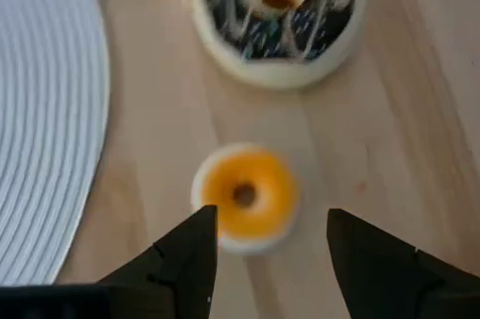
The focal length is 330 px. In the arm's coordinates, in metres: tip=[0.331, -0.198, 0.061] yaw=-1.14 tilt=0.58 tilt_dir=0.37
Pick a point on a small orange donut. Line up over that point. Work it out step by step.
Small orange donut: at (245, 197)
Going straight down, the gripper lands at: (268, 225)
Gap right in the picture ≈ -0.010 m
Gap up in the picture ≈ 0.012 m
Picture right, in the arm's axes = (cos(yaw), sin(yaw)) = (cos(-1.14), sin(-1.14)) = (0.418, -0.909)
Picture up, in the arm's axes = (-sin(yaw), cos(yaw)) = (0.909, 0.418)
Move = gap right × picture right + gap up × picture up = -0.010 × (0.418, -0.909) + 0.012 × (0.909, 0.418) = (0.007, 0.014) m
Goal = tip + move = (0.331, -0.198) + (0.007, 0.014) = (0.338, -0.184) m
Distance to move = √(0.007² + 0.014²) = 0.016 m
Lined up before the move (within 0.02 m)? 0.016 < 0.02, so yes
